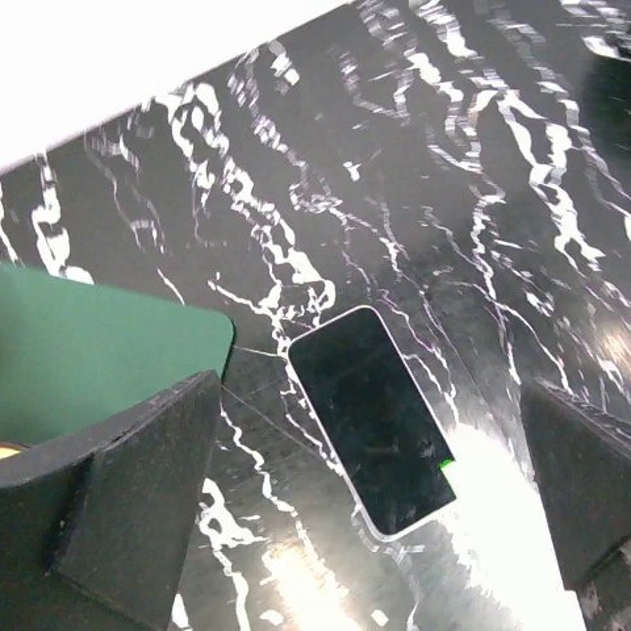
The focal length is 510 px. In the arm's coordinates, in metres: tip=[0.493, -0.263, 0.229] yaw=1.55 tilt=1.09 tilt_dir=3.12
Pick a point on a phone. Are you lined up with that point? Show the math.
Phone: pixel (379, 426)
Where the gripper would land if lowered vertically: (373, 416)
Offset right in the image ≈ 0.004 m
Offset up in the image ≈ -0.007 m
Image right, in the arm's axes = (cos(yaw), sin(yaw)) = (cos(1.55), sin(1.55)) = (0.021, 1.000)
Image up, in the arm's axes = (-sin(yaw), cos(yaw)) = (-1.000, 0.021)
Move = offset right × image right + offset up × image up = 0.004 × (0.021, 1.000) + (-0.007) × (-1.000, 0.021) = (0.007, 0.004) m
Target = tip + move = (0.493, -0.263) + (0.007, 0.004) = (0.500, -0.259) m
Distance to move = √(0.007² + 0.004²) = 0.008 m
Lined up (within 0.02 m)? 0.008 < 0.02, so yes
